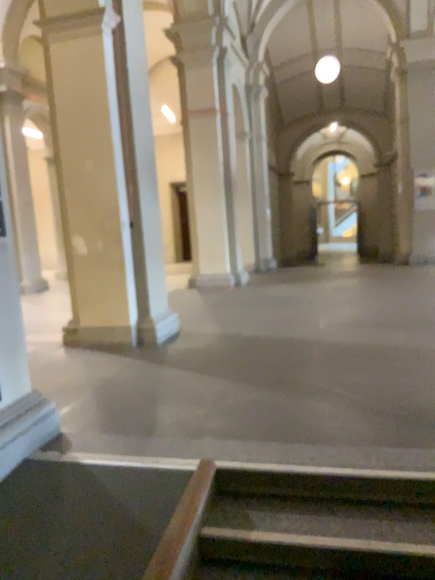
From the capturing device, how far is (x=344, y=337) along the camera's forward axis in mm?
4609

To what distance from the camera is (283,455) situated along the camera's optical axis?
244 centimetres

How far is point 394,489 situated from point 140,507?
1.16 metres

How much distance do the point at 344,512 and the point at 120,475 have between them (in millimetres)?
1055

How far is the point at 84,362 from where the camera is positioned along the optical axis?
14.4ft

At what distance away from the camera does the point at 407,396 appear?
3.07 m

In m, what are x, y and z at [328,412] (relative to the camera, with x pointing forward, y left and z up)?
(2.93, -0.67, -0.77)

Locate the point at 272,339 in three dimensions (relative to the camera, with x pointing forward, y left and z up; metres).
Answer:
(4.75, -0.54, -0.55)

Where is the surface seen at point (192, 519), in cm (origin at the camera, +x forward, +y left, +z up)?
(202, 10, -97)

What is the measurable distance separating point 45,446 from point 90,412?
0.50m

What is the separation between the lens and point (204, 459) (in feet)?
7.77

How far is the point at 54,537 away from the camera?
198 centimetres

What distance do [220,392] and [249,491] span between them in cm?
112

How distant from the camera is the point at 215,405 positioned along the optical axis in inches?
125

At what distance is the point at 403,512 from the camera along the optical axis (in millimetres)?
2150

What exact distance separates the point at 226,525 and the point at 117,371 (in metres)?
2.16

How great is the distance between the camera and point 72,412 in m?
3.19
